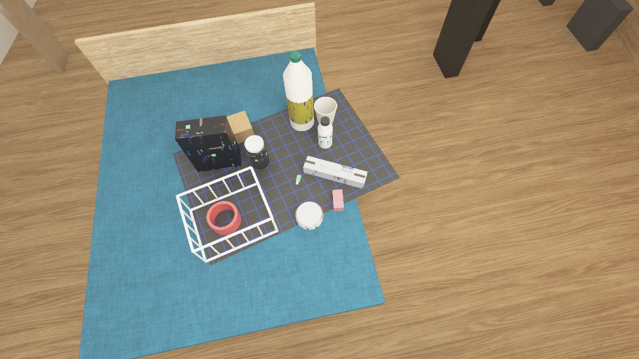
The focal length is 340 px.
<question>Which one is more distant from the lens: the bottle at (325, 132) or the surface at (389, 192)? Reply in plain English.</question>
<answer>I think the surface at (389, 192).</answer>
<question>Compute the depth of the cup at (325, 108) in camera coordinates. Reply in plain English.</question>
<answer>1238 mm or so.</answer>
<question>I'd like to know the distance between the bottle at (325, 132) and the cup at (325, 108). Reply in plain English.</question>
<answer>Close to 159 mm.</answer>
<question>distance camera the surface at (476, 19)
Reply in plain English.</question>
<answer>Roughly 2102 mm from the viewpoint.</answer>
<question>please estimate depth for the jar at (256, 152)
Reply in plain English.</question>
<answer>I'd say 1073 mm.</answer>
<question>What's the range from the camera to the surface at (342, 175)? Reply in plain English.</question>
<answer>Around 1104 mm.</answer>
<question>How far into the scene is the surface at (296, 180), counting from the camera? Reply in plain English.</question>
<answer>I'd estimate 1135 mm.</answer>
